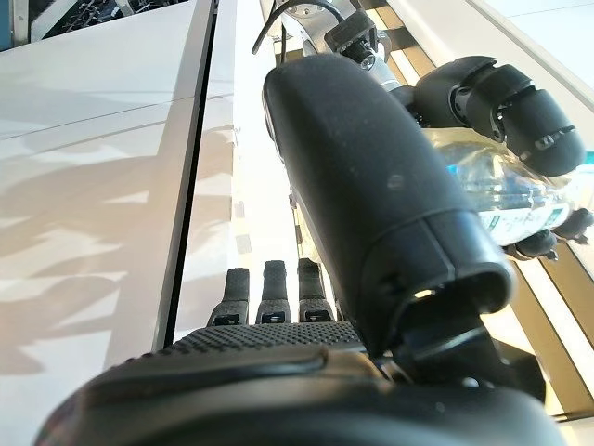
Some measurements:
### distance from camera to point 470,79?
13.5 cm

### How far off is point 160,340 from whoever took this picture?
22.7 cm

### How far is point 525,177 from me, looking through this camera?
12.1 cm

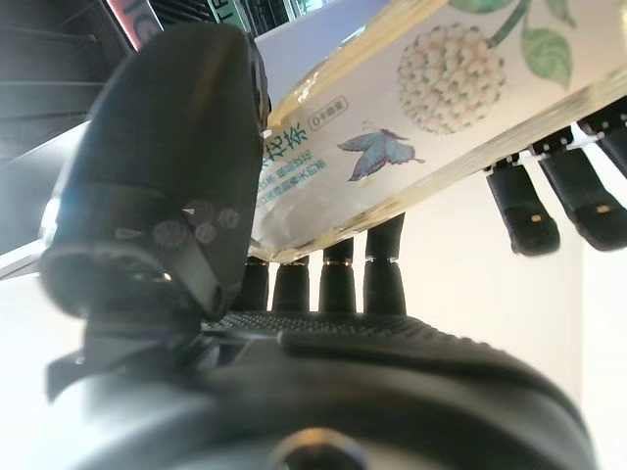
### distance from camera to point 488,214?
27.3 cm

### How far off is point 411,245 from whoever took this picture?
30.3 cm

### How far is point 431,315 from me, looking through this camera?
33.1 cm

